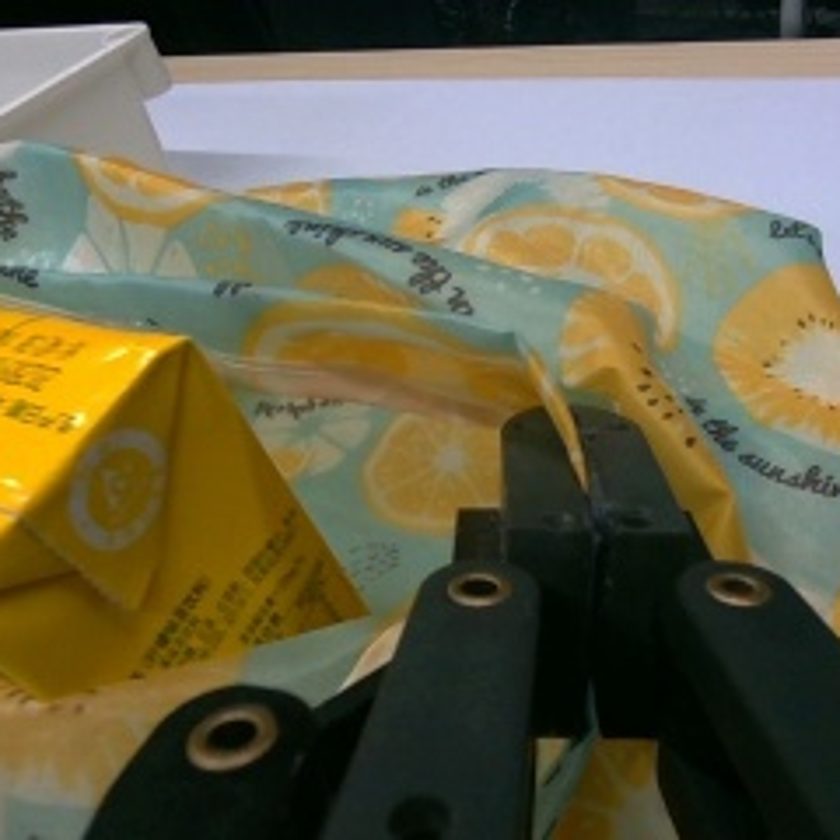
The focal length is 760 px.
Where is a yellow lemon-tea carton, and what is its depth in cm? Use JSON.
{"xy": [22, 488], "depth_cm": 7.9}
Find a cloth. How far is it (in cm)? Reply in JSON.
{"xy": [638, 323], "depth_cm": 13.7}
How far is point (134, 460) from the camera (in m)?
0.089
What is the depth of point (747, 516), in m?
0.114
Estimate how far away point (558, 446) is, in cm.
10.0
